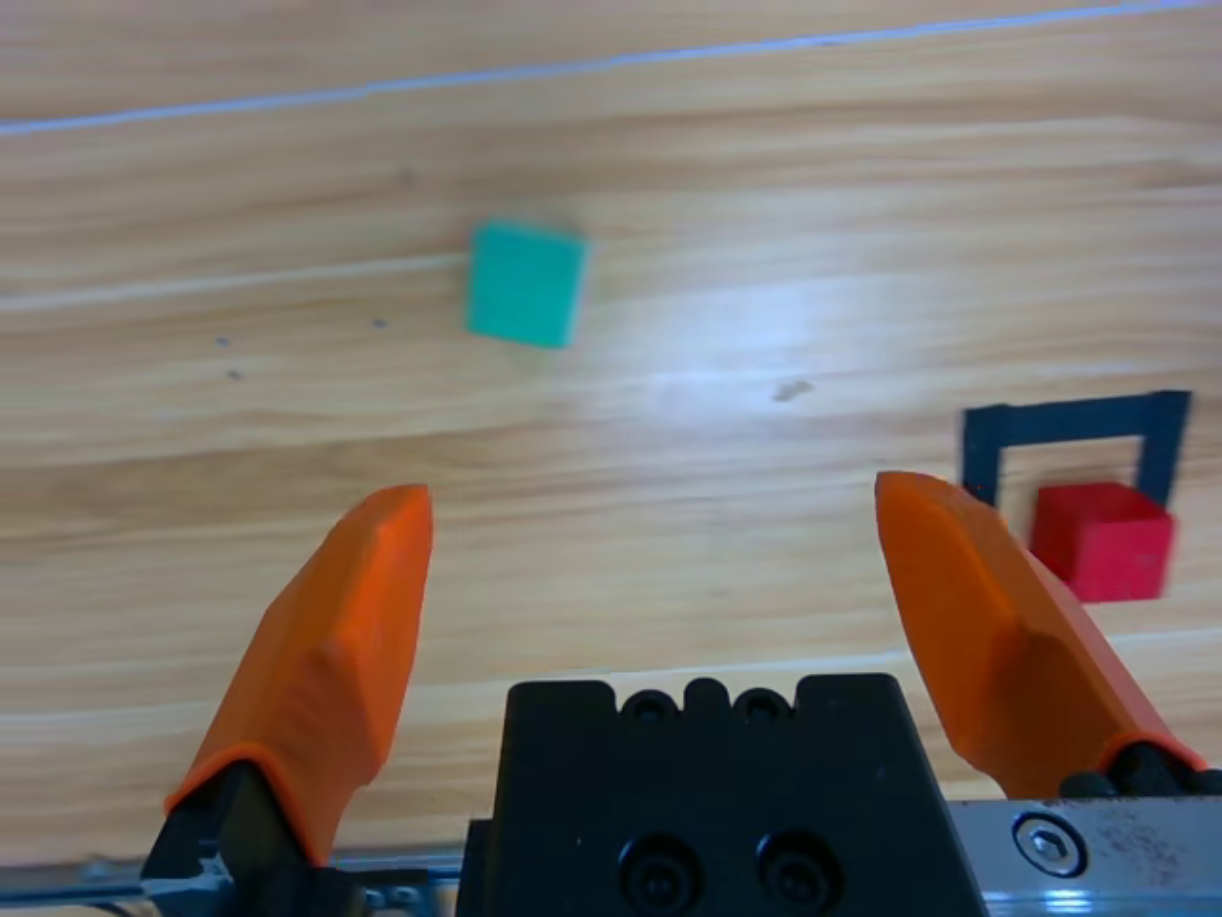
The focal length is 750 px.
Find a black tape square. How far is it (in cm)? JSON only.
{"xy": [1074, 423], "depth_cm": 33.9}
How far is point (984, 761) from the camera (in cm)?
10.4
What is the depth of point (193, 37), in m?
0.28
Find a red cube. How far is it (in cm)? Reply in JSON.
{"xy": [1102, 541], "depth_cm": 31.6}
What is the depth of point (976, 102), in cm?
29.1
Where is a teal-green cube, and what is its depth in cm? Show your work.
Location: (526, 285)
Edges: (468, 276), (581, 292)
Size in the image = sqrt((581 - 468)^2 + (292 - 276)^2) = 114 px
True size: about 4.2 cm
Distance from the camera = focal length * true size / size in the image = 750 * 4.2 / 114 = 27.6 cm
